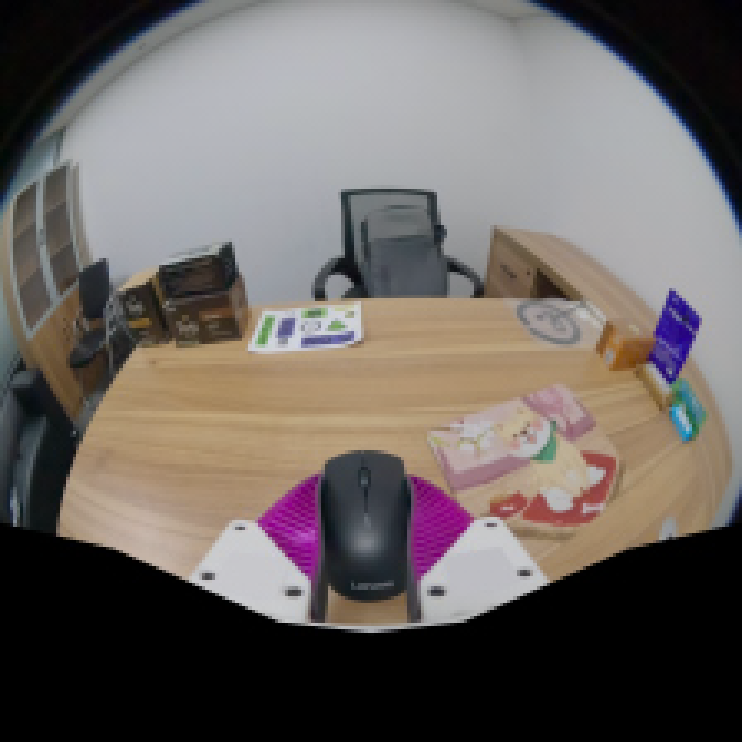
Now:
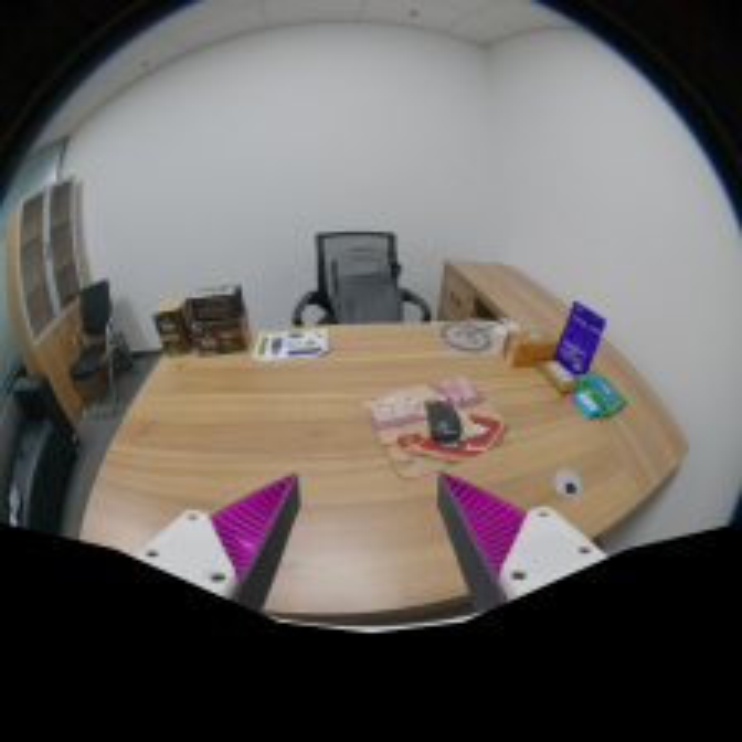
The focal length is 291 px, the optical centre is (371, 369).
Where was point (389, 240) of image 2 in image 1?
[429, 199]
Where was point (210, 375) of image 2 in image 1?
[187, 378]
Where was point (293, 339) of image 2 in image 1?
[310, 320]
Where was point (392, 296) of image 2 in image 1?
[436, 265]
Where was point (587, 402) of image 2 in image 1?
[683, 420]
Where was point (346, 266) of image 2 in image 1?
[378, 228]
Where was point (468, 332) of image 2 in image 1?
[552, 316]
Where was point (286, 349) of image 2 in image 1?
[300, 335]
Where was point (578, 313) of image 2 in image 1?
[674, 304]
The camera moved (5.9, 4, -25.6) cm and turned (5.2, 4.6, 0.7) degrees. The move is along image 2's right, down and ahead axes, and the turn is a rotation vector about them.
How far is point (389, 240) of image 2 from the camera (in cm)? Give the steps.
In image 1: (429, 199)
Lens distortion: too large to triangulate
Depth by eye ≈ 143.0 cm
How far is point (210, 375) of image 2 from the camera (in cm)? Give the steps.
In image 1: (187, 378)
Lens distortion: too large to triangulate
Depth by eye ≈ 64.4 cm
